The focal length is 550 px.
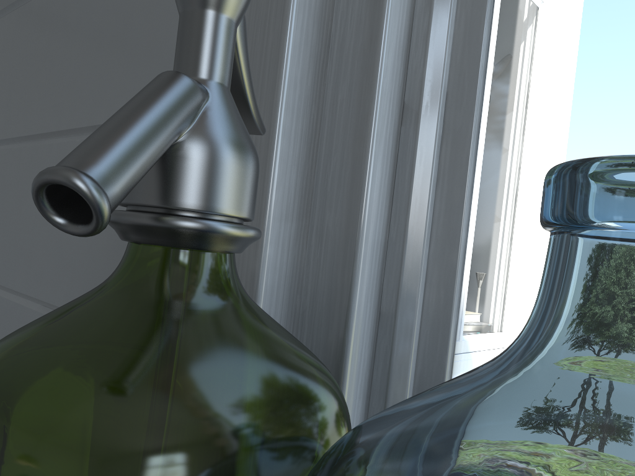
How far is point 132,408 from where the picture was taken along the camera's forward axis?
3.67 metres

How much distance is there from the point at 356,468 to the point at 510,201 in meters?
6.21

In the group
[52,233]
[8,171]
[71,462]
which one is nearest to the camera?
[52,233]

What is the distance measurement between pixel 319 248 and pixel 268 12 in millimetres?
125

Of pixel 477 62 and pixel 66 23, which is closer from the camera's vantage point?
pixel 477 62

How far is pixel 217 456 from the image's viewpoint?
386 centimetres

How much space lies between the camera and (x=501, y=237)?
0.27 metres

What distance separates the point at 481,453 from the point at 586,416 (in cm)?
131

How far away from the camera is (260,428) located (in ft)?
12.4

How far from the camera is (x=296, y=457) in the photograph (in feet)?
11.3

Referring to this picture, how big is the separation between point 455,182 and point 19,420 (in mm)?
3489

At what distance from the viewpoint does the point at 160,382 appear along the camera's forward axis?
5682 millimetres

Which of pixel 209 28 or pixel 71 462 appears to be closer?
pixel 209 28

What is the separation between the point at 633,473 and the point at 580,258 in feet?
8.41

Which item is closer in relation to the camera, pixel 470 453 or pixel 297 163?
pixel 297 163

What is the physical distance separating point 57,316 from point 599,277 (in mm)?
7487

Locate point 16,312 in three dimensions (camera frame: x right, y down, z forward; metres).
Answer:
(-0.28, 0.06, 0.51)

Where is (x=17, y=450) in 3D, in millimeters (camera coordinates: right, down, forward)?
(-1676, 1129, 3068)

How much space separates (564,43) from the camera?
0.85ft

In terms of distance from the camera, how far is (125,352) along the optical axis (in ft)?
11.2

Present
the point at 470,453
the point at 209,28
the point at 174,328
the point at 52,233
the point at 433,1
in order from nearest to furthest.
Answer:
the point at 209,28 → the point at 433,1 → the point at 52,233 → the point at 174,328 → the point at 470,453

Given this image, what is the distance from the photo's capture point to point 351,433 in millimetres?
1945

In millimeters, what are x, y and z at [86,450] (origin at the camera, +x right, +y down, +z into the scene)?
(-1479, 1300, 3522)
